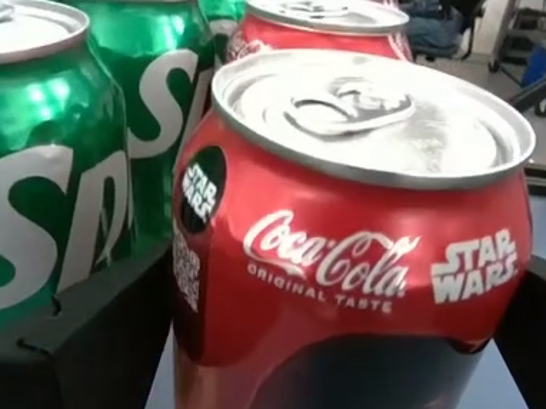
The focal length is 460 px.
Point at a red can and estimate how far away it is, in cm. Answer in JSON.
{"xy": [353, 226], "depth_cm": 6.5}
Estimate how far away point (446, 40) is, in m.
2.413
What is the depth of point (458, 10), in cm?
245.6
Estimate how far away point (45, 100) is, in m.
0.088
